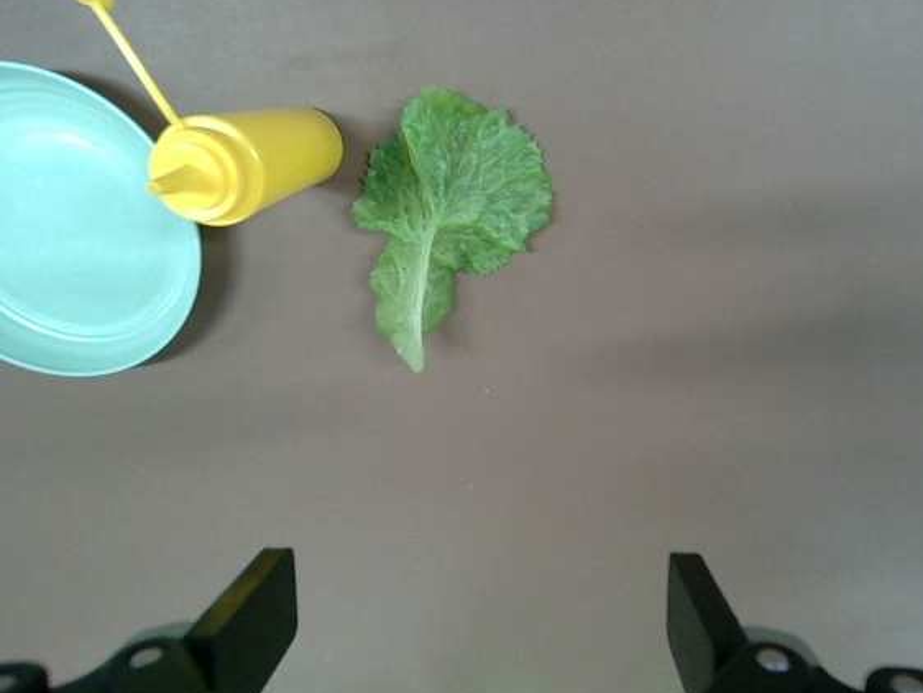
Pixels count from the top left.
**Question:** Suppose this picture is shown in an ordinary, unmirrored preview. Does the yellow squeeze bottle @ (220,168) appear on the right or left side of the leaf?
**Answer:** left

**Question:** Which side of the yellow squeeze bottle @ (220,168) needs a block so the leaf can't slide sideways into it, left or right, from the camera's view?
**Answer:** right

